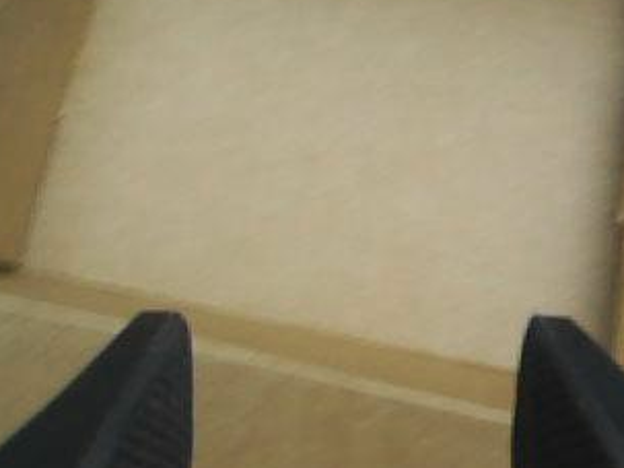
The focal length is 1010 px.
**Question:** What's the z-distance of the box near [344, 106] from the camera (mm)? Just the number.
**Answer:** 385

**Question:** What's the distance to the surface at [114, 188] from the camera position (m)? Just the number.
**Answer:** 0.388

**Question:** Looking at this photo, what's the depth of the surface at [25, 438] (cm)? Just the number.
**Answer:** 9.2

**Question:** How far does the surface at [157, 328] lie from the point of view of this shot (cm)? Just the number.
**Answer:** 11.4

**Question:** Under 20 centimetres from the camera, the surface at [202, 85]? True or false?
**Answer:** false

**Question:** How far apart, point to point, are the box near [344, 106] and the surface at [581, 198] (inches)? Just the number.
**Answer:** 3.7

